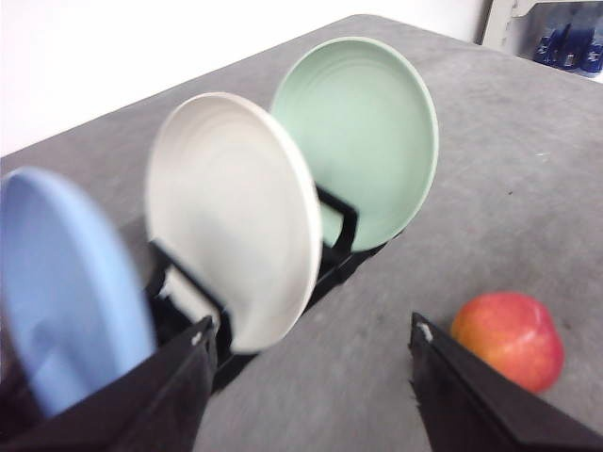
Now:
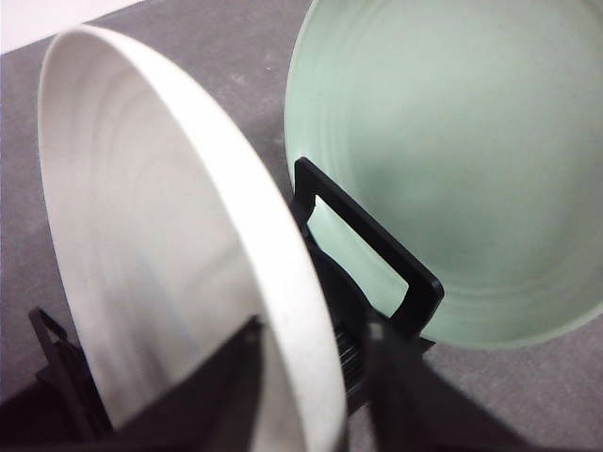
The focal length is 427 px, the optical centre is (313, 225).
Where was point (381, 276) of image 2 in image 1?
[328, 225]
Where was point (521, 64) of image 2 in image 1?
[377, 108]
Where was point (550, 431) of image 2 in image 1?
[427, 293]
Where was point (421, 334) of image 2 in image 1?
[353, 247]
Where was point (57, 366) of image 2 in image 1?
[170, 261]
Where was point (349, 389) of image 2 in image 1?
[318, 279]
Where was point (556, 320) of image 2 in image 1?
[408, 215]
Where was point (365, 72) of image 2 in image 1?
[307, 121]
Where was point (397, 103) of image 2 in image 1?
[326, 134]
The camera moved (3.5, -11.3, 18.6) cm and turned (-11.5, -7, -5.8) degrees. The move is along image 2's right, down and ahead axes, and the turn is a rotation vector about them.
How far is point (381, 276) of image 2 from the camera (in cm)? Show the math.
In image 1: (328, 225)
Lens distortion: small
Without the rotation = (328, 225) rotated by (11.5, 7, 5.8) degrees = (386, 142)
Disparity in y = 142 − 276 = -134 px
Pixels from centre = 142 − 225 = -83 px
Depth = (focal length × move down − pixels from centre × move ahead) ÷ disparity = (427 × (-11.3) − (-83) × 18.6) ÷ (-134) = (-4825.1 − (-1543.8)) ÷ (-134) = -3281.3 ÷ (-134) = 24.5 cm
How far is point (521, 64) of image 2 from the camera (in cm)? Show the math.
In image 1: (377, 108)
Lens distortion: small
Without the rotation = (377, 108) rotated by (11.5, 7, 5.8) degrees = (457, 15)
Disparity in x = 457 − 521 = -64 px
Pixels from centre = 457 − 313 = 144 px
Depth = (focal length × move right − pixels from centre × move ahead) ÷ disparity = (427 × 3.5 − 144 × 18.6) ÷ (-64) = (1494.5 − 2678.4) ÷ (-64) = -1183.9 ÷ (-64) = 18.5 cm
